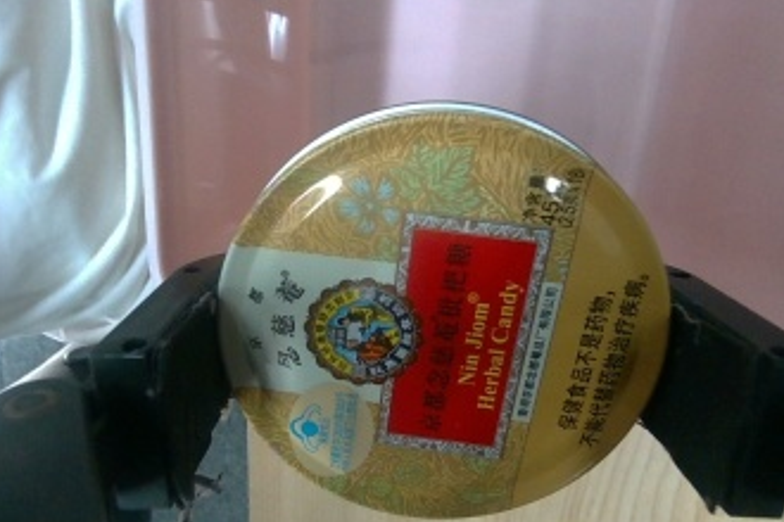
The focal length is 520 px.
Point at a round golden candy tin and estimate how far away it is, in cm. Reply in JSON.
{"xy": [447, 290], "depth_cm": 7.8}
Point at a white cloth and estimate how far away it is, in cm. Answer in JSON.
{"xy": [10, 219], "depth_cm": 25.4}
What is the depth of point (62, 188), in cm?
24.7
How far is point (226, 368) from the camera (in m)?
0.09
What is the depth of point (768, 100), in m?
0.20
